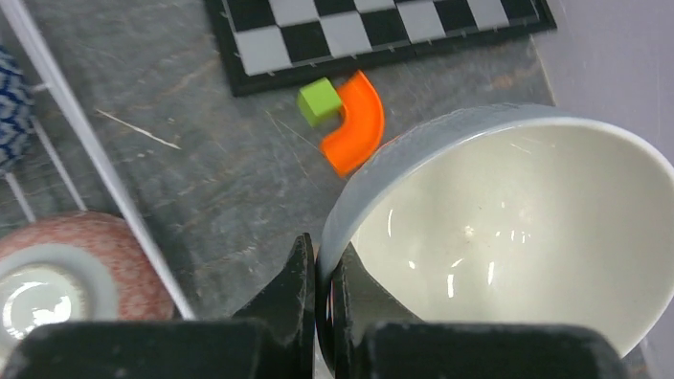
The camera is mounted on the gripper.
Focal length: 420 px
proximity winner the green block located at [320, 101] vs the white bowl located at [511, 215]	the white bowl
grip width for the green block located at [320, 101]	0.031 m
